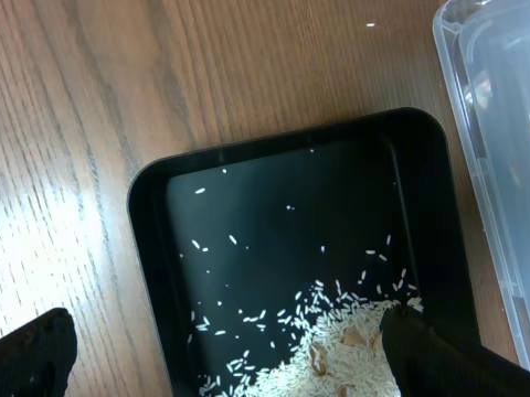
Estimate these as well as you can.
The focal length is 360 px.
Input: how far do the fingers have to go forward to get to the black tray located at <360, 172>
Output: ~0.155 metres
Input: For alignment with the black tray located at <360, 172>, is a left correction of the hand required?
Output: no
